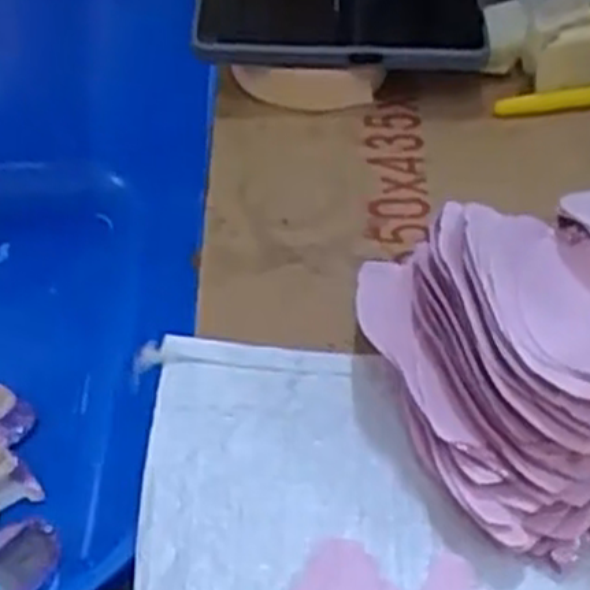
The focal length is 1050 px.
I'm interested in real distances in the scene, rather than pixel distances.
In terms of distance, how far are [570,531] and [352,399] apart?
11.1cm

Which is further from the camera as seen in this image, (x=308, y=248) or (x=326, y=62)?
(x=326, y=62)

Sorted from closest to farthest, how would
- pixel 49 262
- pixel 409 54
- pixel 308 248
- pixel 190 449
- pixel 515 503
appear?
pixel 515 503 → pixel 190 449 → pixel 308 248 → pixel 409 54 → pixel 49 262

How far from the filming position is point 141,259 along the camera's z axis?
86.0 centimetres

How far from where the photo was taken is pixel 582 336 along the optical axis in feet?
1.258

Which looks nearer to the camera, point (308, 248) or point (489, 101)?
point (308, 248)

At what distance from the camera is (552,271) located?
42.4cm

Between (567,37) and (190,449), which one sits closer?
(190,449)

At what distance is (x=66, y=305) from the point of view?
870 millimetres

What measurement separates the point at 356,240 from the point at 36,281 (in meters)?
0.416

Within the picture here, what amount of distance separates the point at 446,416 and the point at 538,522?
0.175 feet

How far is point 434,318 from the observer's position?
42.0 cm

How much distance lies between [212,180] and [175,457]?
185 mm

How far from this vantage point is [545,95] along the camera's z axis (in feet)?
1.928

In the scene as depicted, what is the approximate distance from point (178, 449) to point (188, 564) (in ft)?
0.174

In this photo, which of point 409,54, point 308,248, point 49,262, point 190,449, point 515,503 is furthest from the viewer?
point 49,262

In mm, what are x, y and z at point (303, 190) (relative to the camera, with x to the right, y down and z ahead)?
(5, -54, 553)

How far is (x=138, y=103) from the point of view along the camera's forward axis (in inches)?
34.46

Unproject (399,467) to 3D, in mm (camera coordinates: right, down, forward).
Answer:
(44, 73, 435)

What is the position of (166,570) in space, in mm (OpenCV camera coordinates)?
(-50, 107, 402)

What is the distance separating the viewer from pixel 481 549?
0.402 meters

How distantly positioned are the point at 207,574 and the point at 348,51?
12.03 inches

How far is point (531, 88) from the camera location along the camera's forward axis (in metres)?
0.619
